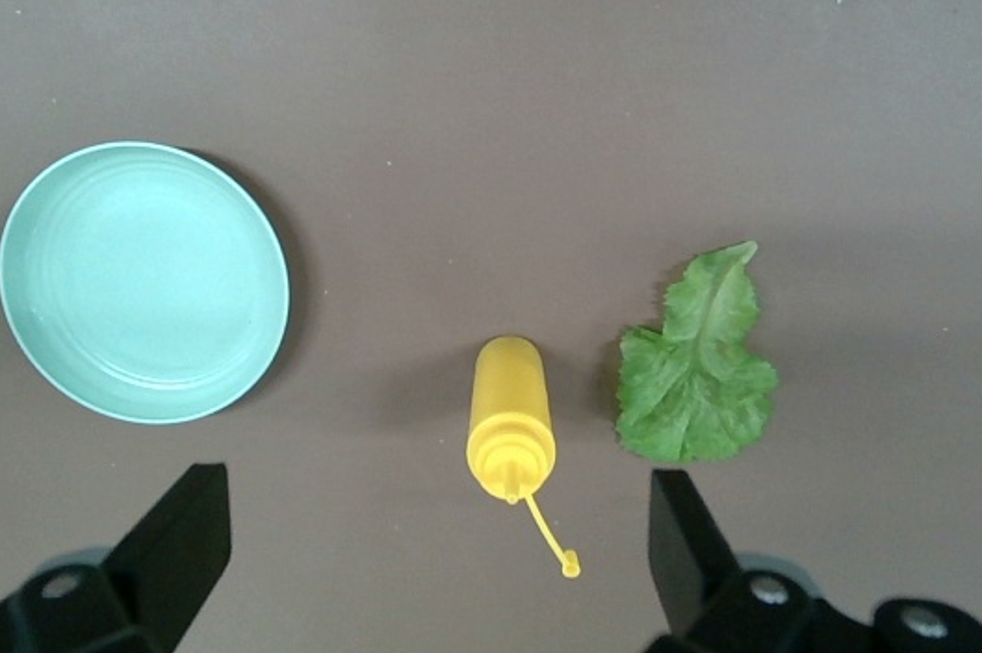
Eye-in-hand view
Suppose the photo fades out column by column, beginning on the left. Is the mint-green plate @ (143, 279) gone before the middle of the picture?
yes
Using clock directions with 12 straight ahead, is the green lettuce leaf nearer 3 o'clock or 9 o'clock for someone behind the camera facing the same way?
3 o'clock
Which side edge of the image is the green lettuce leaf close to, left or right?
right
